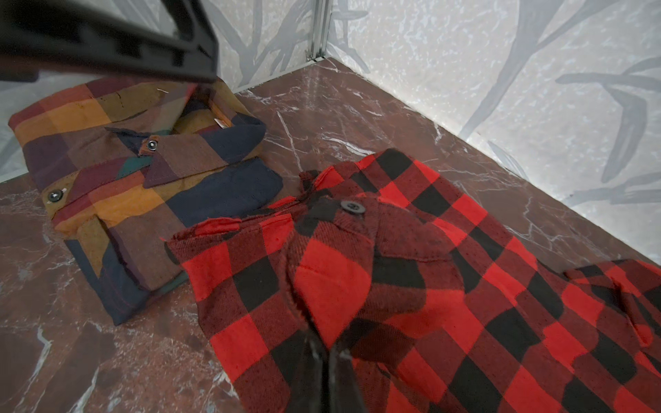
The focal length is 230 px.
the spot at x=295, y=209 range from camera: 0.267 m
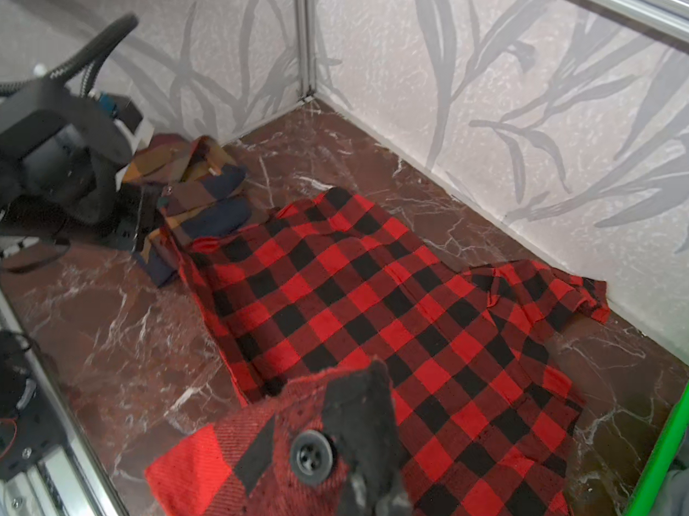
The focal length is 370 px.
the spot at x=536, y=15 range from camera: 0.523 m
